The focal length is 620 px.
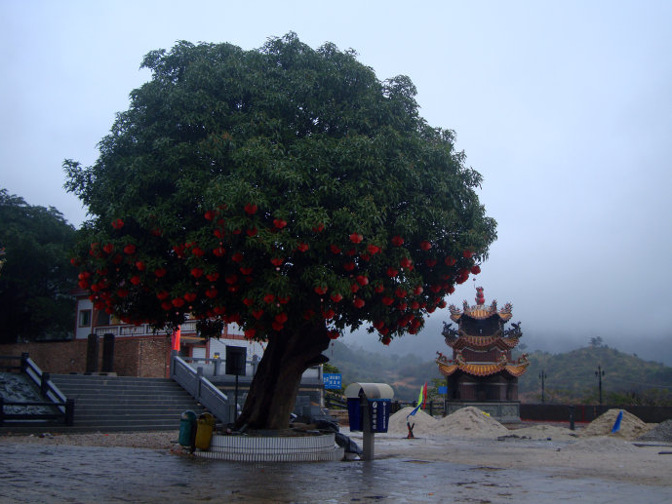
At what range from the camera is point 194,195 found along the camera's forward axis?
1205 centimetres

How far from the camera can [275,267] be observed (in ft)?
38.6

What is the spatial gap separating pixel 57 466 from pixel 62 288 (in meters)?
37.4

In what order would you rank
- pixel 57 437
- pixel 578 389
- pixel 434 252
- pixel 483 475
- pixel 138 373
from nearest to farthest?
pixel 483 475 < pixel 434 252 < pixel 57 437 < pixel 138 373 < pixel 578 389

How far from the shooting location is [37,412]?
2068 cm

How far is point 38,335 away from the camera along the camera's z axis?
1798 inches

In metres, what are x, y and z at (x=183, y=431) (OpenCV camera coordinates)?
(-3.31, 3.90, 13.52)

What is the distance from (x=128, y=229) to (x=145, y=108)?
287 centimetres

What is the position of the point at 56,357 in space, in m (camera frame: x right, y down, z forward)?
(-15.90, 5.98, 35.30)

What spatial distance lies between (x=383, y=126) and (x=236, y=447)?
24.3 ft

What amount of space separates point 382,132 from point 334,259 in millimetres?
3035

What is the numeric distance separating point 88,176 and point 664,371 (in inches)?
3142

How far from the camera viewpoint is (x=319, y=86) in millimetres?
13414

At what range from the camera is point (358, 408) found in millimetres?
13594

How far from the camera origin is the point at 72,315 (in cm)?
4595

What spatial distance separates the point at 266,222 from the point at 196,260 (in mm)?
1494

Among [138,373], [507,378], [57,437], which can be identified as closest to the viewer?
[57,437]

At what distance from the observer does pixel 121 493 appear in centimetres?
818

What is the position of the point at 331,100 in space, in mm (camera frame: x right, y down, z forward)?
(-105, -3273, 13461)

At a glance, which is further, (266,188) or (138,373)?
(138,373)

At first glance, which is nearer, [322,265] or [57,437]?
[322,265]

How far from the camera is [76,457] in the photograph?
12.6 m

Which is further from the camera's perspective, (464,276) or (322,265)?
(464,276)
